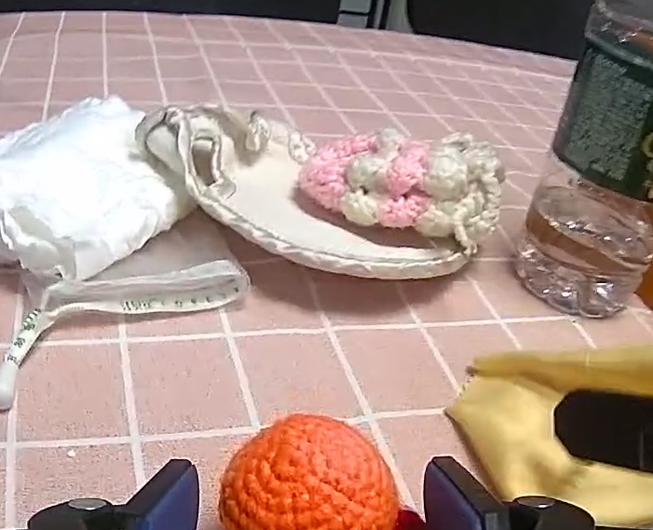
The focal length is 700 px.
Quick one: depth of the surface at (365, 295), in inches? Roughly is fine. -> 11 in
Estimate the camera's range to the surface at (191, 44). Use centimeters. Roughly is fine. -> 55 cm
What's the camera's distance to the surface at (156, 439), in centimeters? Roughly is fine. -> 20 cm
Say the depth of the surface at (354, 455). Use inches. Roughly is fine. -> 6 in
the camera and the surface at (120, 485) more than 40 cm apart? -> no
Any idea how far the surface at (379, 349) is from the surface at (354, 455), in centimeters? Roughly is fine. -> 12 cm
